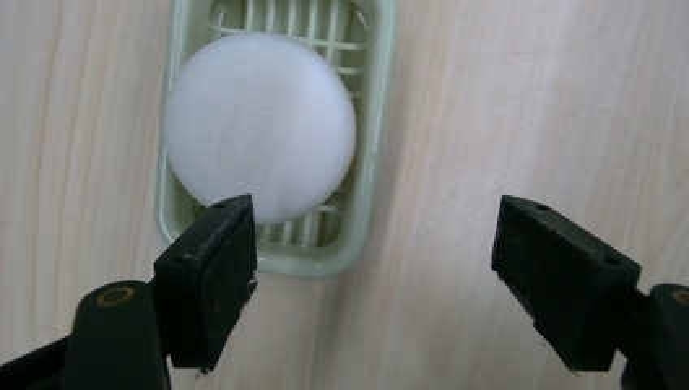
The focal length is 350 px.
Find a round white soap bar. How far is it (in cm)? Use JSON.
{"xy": [259, 132], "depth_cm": 11.3}
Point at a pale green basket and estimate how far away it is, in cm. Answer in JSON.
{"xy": [309, 247], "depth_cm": 14.9}
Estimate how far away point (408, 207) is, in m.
0.169
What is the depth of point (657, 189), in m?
0.165
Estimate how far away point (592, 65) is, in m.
0.160
